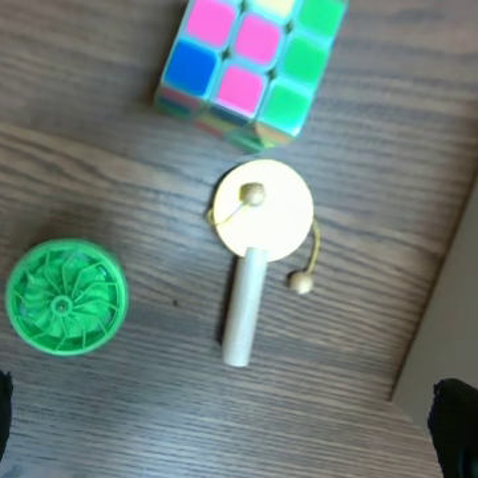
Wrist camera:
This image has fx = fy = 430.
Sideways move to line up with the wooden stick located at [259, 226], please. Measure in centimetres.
Looks like 1.8 centimetres to the right.

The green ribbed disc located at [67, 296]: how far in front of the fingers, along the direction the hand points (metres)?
0.077 metres from the fingertips.

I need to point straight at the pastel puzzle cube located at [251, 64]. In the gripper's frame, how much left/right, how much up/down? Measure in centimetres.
Move the gripper 1.1 centimetres to the right and 6.1 centimetres up.

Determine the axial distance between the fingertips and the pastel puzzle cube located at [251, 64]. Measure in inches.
3.9 inches along the approach axis.

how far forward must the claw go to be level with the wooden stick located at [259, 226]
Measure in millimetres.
Something like 122 millimetres.

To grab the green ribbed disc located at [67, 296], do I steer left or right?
My answer: left.

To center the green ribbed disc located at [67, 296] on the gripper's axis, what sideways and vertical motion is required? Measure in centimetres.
To center the green ribbed disc located at [67, 296] on the tool axis, the gripper moves 6.3 centimetres to the left and 2.6 centimetres down.

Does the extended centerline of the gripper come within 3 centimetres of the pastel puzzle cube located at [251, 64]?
No.

